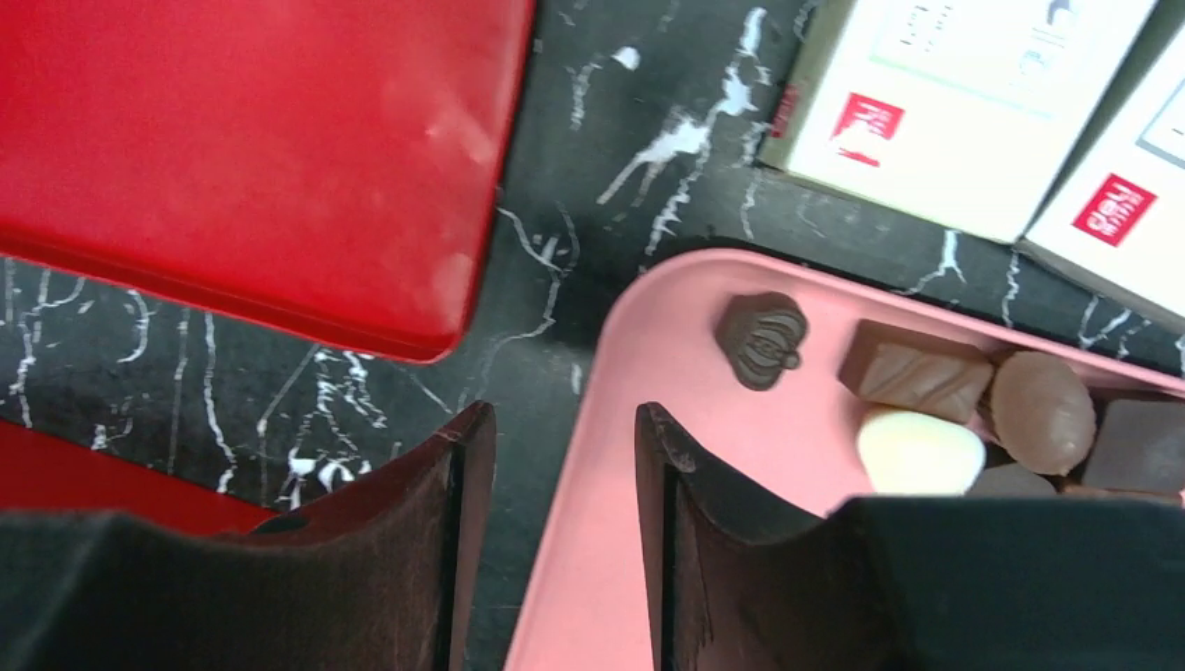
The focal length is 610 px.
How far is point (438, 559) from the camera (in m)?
0.09
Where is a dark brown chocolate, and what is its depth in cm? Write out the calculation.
Pixel: (915, 371)
Edge pixels: (907, 409), (925, 334)
Size in pixels = sqrt((925 - 907)^2 + (409 - 334)^2) = 77 px
Actual size: about 2.2 cm
Distance = focal length * actual size / size in pixels = 610 * 2.2 / 77 = 17.4 cm
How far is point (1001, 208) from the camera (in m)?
0.13
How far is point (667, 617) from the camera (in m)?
0.09
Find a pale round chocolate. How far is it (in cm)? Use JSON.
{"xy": [1043, 408], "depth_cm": 16.4}
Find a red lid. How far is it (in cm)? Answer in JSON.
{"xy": [253, 143], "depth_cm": 17.8}
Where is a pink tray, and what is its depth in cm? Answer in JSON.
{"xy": [660, 359], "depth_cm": 18.7}
